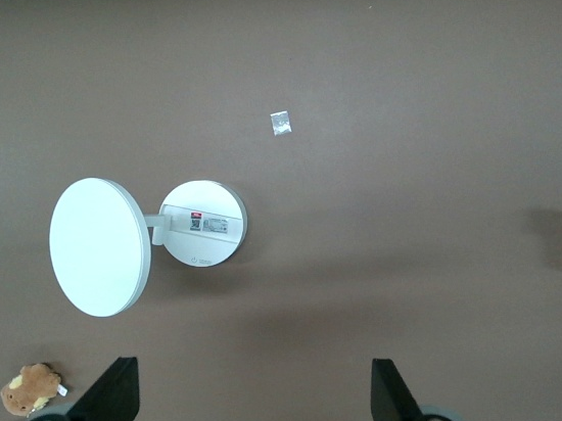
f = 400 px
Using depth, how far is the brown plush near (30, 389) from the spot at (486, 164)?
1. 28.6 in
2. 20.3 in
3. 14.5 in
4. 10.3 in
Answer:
1. 28.6 in
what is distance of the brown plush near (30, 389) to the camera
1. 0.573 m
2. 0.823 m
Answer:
1. 0.573 m
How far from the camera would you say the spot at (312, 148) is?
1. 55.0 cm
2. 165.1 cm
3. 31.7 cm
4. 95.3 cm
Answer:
1. 55.0 cm
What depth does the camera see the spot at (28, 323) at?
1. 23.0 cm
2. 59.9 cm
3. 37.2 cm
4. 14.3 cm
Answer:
2. 59.9 cm
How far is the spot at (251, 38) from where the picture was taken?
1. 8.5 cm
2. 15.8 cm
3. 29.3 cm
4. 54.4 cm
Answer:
4. 54.4 cm
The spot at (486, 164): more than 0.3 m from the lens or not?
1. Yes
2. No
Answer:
1. Yes
